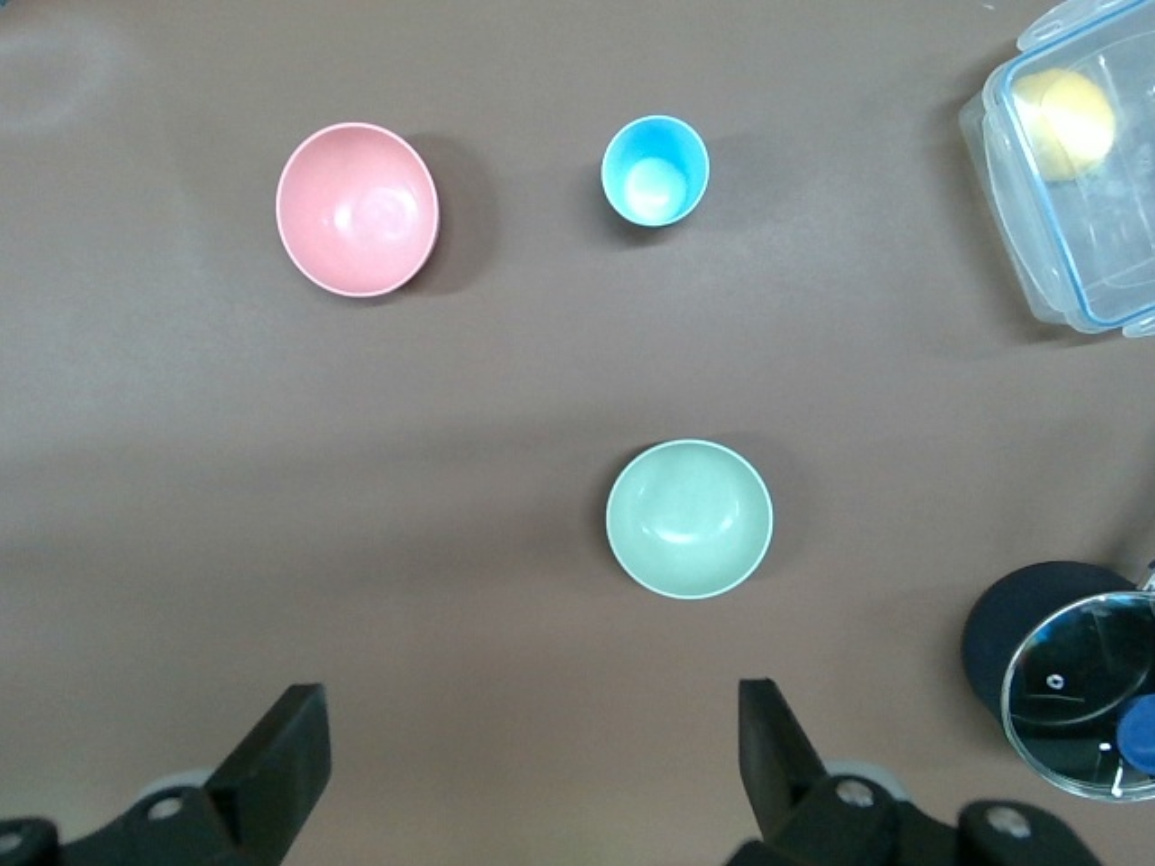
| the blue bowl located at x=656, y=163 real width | 80 mm |
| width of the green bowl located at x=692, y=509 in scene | 141 mm |
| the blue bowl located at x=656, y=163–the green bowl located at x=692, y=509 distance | 293 mm |
